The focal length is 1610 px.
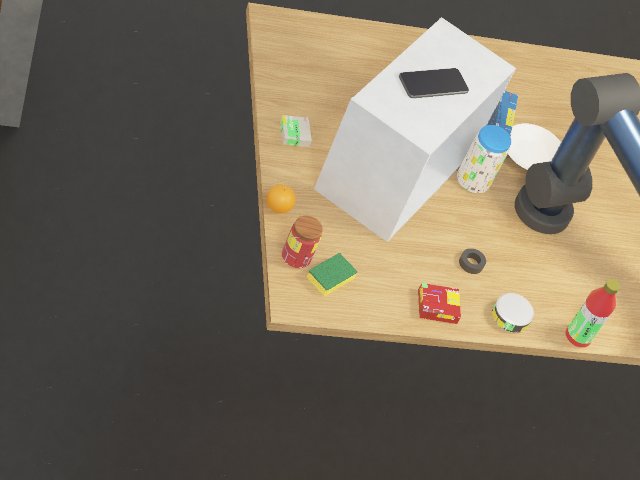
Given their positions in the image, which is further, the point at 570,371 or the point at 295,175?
the point at 570,371

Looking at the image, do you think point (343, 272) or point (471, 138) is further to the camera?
point (471, 138)

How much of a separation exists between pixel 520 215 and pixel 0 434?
1419 mm

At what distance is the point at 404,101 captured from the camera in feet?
10.975

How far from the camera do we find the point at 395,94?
3.351m

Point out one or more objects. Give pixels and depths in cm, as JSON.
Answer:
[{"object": "bottle", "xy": [593, 314], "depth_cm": 336.3}, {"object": "can", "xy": [512, 312], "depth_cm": 341.0}]

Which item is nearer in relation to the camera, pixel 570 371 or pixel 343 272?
pixel 343 272

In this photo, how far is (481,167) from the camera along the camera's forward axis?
11.737 ft

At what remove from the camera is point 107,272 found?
4.418 meters

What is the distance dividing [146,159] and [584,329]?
1741 millimetres

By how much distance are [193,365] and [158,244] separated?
0.409 meters

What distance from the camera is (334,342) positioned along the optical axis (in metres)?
4.478

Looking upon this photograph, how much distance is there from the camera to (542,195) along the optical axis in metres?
3.556

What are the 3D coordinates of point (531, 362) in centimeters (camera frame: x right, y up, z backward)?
(60.8, -35.2, -462.4)

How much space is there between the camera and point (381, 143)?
10.918 feet

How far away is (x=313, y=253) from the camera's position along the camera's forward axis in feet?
10.985

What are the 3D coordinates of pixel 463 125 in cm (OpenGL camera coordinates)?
(32.8, 26.2, -367.3)

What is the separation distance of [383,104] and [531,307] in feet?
1.782
